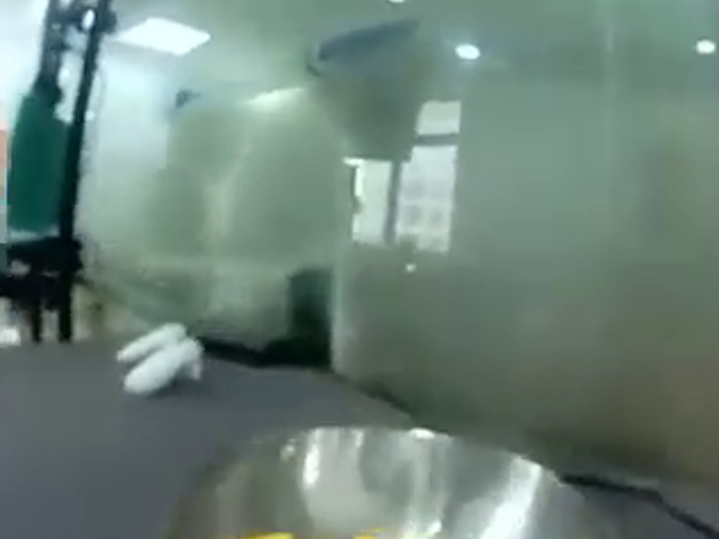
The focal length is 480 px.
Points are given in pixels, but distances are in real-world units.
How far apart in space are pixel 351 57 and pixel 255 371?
0.529 meters

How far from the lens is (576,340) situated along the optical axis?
51.2cm

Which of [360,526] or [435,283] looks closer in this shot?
[360,526]

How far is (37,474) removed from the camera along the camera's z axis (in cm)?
29.8

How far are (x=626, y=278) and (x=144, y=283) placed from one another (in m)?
1.171

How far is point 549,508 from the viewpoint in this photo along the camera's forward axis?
21.3 centimetres

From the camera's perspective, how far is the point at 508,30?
556 millimetres

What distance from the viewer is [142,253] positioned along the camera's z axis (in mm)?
1273

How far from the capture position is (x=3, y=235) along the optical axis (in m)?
0.672

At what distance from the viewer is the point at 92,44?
0.789 metres

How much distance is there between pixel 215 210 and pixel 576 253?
30.11 inches

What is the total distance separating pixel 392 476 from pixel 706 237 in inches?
16.22

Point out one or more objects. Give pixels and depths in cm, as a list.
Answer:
- bowl [485, 528]: 22.2 cm

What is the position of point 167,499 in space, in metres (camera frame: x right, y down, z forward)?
(-0.145, 0.172, 0.311)

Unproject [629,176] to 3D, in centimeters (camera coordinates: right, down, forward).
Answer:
(30.1, -11.0, 46.8)

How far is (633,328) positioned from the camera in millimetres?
466

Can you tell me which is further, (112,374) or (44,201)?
(44,201)

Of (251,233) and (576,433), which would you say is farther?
(251,233)
